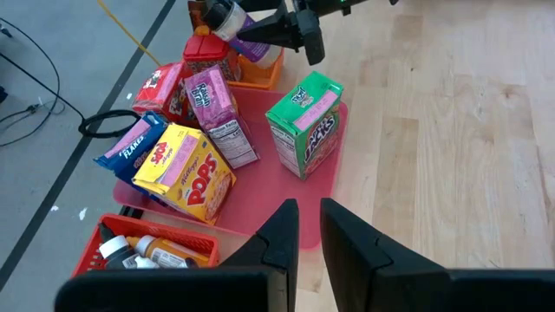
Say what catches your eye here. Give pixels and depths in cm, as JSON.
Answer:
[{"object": "red tray", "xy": [152, 233], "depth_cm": 33.4}, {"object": "purple box", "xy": [221, 117], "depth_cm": 28.8}, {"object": "green box", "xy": [303, 122], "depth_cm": 27.1}, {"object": "blue box", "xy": [131, 143], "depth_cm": 28.1}, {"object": "yellow box", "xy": [186, 169], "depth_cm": 27.6}]

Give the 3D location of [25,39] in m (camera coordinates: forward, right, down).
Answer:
(2.043, -1.866, -0.877)

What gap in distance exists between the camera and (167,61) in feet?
5.684

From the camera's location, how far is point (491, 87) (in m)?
0.396

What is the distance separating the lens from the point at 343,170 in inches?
14.66

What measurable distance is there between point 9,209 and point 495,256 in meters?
1.945

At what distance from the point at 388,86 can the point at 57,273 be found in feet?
4.972

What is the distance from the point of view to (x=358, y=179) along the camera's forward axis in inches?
14.33

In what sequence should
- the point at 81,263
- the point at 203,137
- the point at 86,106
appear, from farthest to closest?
the point at 86,106 > the point at 81,263 > the point at 203,137

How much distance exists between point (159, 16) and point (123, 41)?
300 mm

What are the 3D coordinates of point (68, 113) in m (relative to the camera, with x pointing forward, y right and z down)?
(1.646, -1.249, -0.266)

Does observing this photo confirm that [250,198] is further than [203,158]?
Yes

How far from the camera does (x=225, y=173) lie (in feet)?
1.140

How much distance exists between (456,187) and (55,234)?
162.4 centimetres

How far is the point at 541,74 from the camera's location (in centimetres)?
39.3

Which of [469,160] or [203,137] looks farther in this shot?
[469,160]

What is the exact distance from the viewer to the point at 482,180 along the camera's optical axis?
0.341m

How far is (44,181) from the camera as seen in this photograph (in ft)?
4.756
